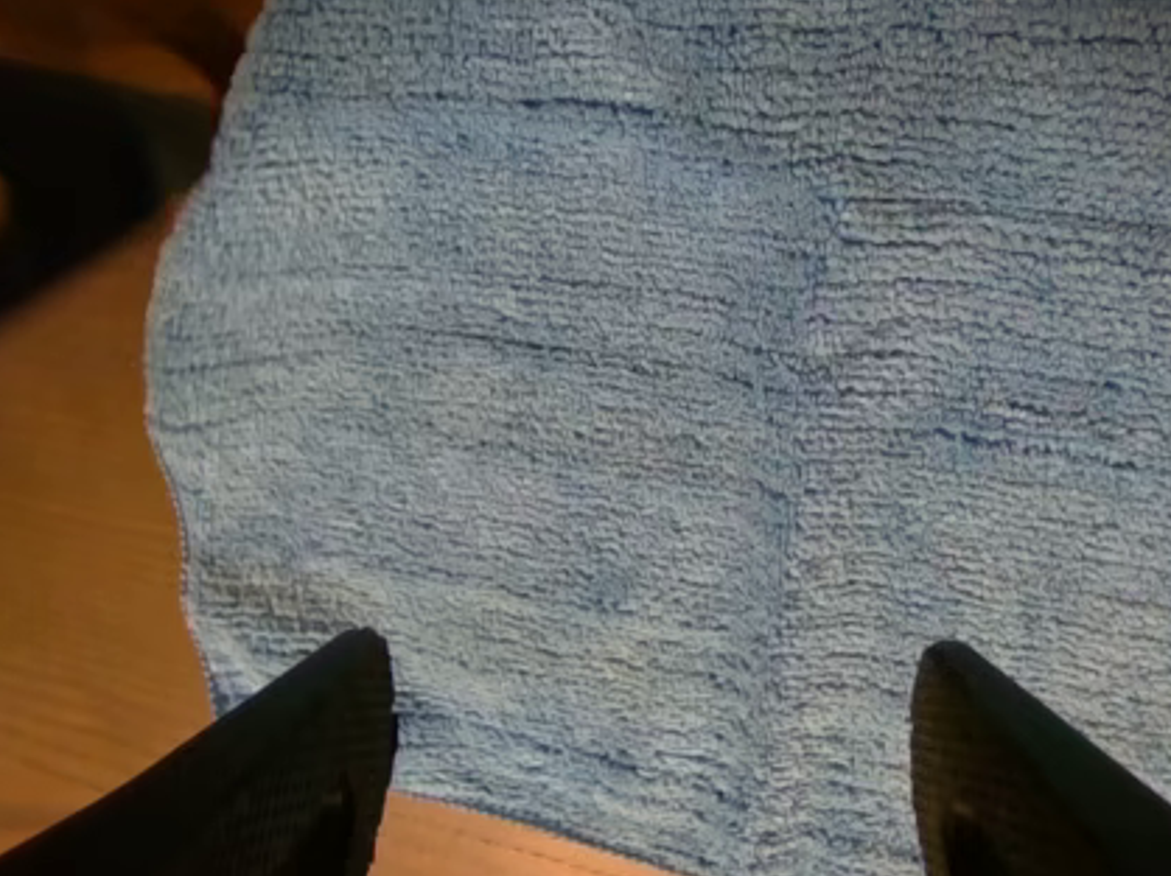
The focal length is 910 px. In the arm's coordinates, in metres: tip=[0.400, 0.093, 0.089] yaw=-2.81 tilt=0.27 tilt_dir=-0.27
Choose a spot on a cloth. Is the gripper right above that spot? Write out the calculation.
Cloth: pixel (883, 295)
Going straight down, the gripper lands at: (759, 415)
Error right in the picture ≈ 0.023 m
Error up in the picture ≈ 0.026 m
Picture right, in the arm's axes = (cos(yaw), sin(yaw)) = (cos(-2.81), sin(-2.81)) = (-0.946, -0.326)
Picture up, in the arm's axes = (-sin(yaw), cos(yaw)) = (0.326, -0.946)
Move = error right × picture right + error up × picture up = 0.023 × (-0.946, -0.326) + 0.026 × (0.326, -0.946) = (-0.013, -0.032) m
Target = tip + move = (0.400, 0.093) + (-0.013, -0.032) = (0.387, 0.061) m
Length of the move = √((-0.013)² + (-0.032)²) = 0.035 m
Lined up (within 0.02 m)? 0.035 ≥ 0.02, so no
